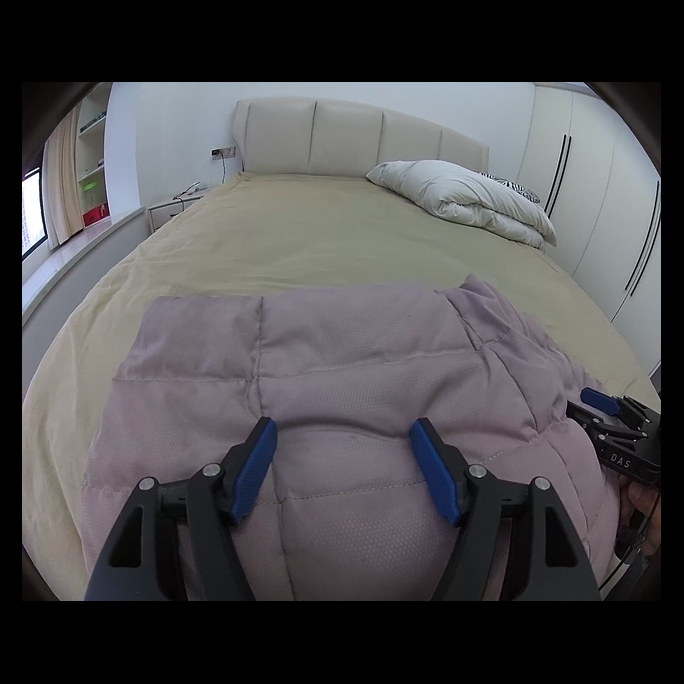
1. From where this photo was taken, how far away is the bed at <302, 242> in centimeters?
39.6
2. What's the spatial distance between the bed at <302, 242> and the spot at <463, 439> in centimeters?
40.2
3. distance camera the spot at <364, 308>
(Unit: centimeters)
15.7
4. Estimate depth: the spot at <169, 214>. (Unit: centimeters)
110.8
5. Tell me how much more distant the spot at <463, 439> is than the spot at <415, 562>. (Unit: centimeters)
4.4
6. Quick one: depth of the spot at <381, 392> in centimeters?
11.6
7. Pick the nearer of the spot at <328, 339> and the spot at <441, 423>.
spot at <441, 423>
